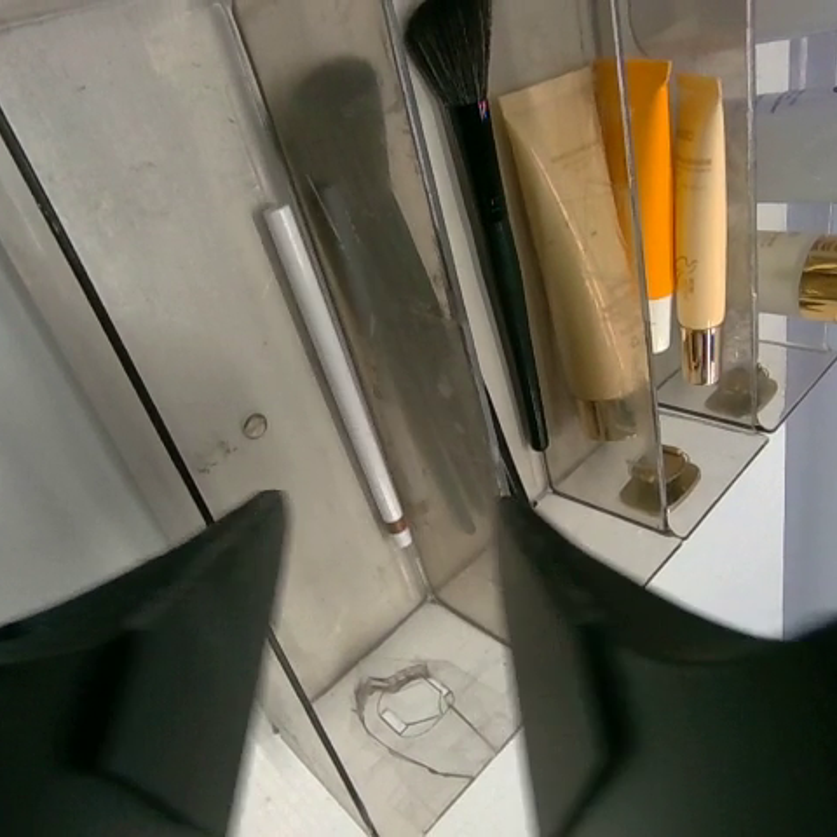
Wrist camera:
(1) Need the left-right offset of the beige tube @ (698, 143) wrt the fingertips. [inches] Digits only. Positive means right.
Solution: +4.2
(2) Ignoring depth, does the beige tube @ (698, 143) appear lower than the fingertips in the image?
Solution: No
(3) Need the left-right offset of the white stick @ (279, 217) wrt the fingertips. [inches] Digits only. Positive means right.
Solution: -1.3
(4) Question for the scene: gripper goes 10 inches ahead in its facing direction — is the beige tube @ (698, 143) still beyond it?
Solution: No
